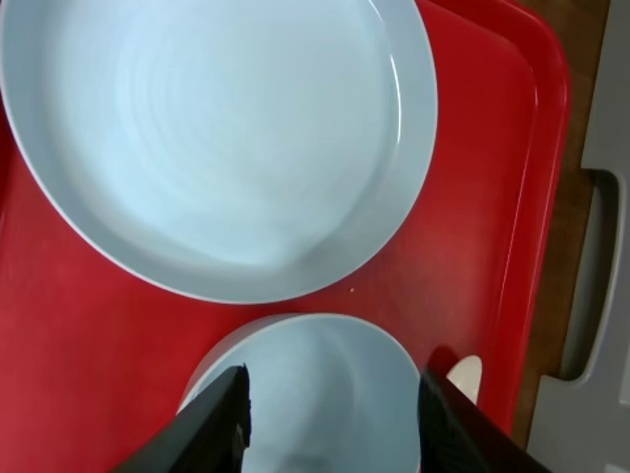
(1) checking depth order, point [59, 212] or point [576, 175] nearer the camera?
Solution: point [59, 212]
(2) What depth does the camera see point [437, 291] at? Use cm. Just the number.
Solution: 25.2
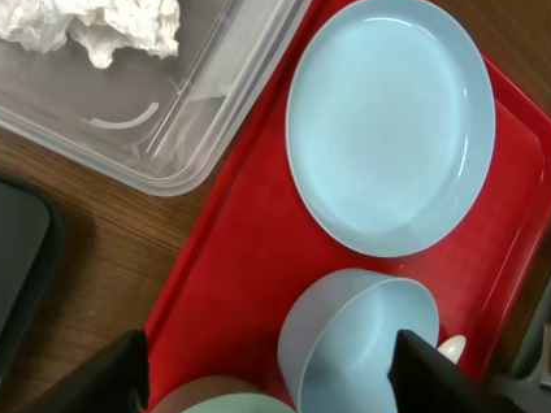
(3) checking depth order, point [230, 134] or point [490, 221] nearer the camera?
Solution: point [230, 134]
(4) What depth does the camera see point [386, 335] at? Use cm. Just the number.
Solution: 31.9
